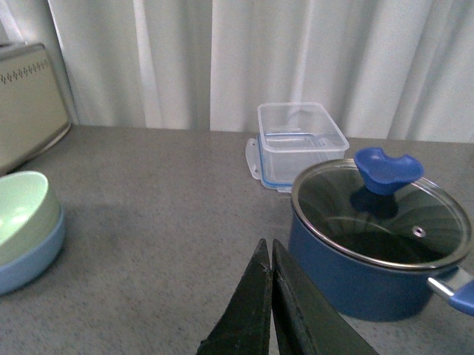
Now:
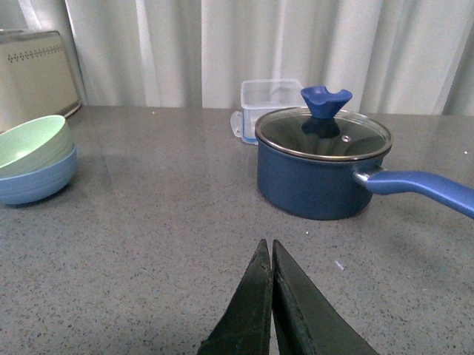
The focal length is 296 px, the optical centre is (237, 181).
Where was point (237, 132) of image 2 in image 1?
[255, 171]
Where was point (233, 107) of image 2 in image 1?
[246, 130]
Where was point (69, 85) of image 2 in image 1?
[58, 105]
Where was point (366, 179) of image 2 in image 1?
[448, 293]
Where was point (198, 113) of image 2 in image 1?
[207, 139]
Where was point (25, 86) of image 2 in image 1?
[3, 115]
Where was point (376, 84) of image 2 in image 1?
[408, 107]
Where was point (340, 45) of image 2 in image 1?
[372, 65]
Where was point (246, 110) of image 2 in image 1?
[268, 152]
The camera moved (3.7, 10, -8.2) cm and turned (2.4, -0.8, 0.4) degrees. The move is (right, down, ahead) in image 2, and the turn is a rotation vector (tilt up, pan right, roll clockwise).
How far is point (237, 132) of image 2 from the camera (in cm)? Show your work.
Match in image 1: (255, 171)
Lens distortion: small
Corrected for the turn = (255, 171) rotated by (-2.4, 0.8, -0.4) degrees = (259, 183)
Disparity in y = 183 − 132 = 51 px
Pixels from centre = 183 − 181 = 2 px
Depth = (focal length × move down − pixels from centre × move ahead) ÷ disparity = (296 × 10 − 2 × (-8.2)) ÷ 51 = (2960 − (-16.4)) ÷ 51 = 2976.4 ÷ 51 = 58.4 cm
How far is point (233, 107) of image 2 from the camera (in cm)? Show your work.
Match in image 1: (246, 130)
Lens distortion: small
Corrected for the turn = (246, 130) rotated by (-2.4, 0.8, -0.4) degrees = (250, 143)
Disparity in y = 143 − 107 = 36 px
Pixels from centre = 143 − 181 = -38 px
Depth = (focal length × move down − pixels from centre × move ahead) ÷ disparity = (296 × 10 − (-38) × (-8.2)) ÷ 36 = (2960 − 311.6) ÷ 36 = 2648.4 ÷ 36 = 73.6 cm
